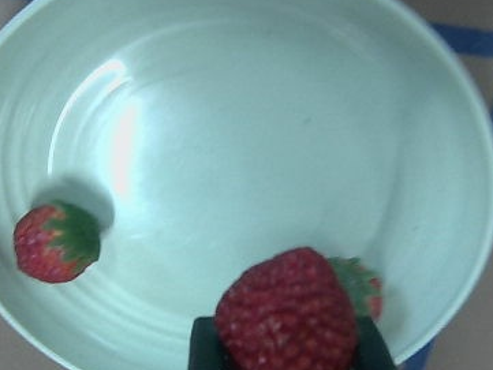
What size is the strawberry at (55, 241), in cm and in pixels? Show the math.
Real size ≈ 3.1 cm
Edge pixels: (14, 241), (99, 241)
Apparent size = 99 − 14 = 85 px
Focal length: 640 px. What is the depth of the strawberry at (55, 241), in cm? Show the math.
Distance = focal length × real size ÷ apparent size = 640 × 3.1 ÷ 85 = 23.3 cm
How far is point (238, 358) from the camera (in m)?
0.142
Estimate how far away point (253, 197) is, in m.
0.249
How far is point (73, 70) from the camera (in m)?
0.219
